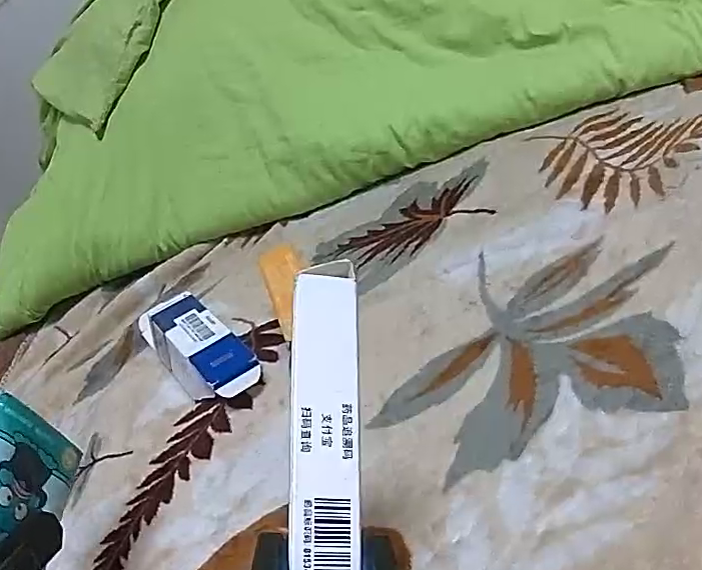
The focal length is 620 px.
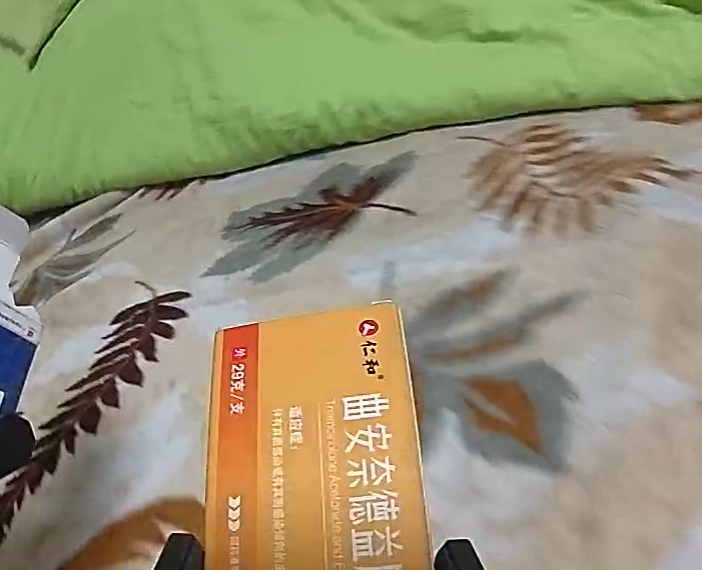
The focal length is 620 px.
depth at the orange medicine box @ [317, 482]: 11.7 cm
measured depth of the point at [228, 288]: 39.8 cm
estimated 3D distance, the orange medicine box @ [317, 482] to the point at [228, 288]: 29.2 cm
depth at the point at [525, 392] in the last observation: 26.0 cm
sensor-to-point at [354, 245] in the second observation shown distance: 39.0 cm
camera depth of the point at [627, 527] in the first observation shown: 18.0 cm
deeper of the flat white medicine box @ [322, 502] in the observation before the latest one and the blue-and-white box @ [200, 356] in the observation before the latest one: the blue-and-white box
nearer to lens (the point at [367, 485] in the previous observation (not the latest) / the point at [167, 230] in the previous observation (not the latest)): the point at [367, 485] in the previous observation (not the latest)
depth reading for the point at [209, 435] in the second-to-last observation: 35.6 cm
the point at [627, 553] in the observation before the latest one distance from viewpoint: 17.2 cm
